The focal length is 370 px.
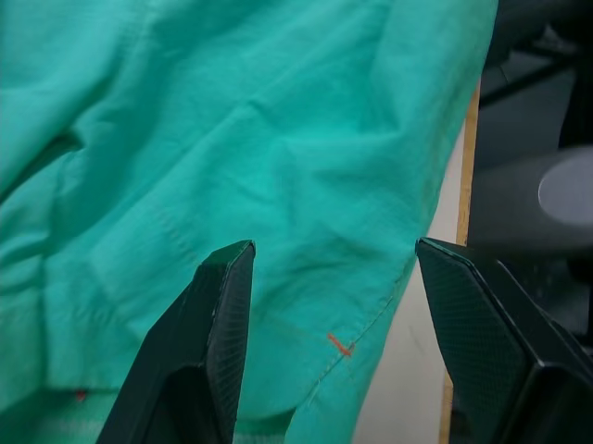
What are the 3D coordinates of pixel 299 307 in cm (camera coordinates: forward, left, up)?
(13.5, -0.1, -3.2)

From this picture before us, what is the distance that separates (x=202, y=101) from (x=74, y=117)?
0.046 metres

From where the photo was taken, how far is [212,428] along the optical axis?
6.4cm

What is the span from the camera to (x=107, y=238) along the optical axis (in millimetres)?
127

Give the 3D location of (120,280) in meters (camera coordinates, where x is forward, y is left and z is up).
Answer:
(0.121, 0.059, -0.020)

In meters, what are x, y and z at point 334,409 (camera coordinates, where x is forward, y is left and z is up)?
(0.132, -0.014, -0.069)

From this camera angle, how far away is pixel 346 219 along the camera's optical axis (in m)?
0.132

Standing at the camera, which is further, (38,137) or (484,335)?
(38,137)

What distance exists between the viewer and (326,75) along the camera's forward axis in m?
0.148

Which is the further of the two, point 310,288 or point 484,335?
point 310,288

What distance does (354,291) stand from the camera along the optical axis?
5.10 inches

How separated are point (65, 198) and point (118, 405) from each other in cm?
9.5

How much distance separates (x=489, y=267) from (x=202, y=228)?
9.6 cm

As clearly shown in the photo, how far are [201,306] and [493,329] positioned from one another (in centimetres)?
5.3

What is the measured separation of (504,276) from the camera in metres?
0.072

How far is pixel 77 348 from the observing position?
0.119 m

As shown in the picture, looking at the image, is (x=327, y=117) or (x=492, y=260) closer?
(x=492, y=260)

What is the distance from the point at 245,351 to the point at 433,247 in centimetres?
5.2

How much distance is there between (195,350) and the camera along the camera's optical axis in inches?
2.37

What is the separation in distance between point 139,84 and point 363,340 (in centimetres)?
13.5

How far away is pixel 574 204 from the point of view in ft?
0.843
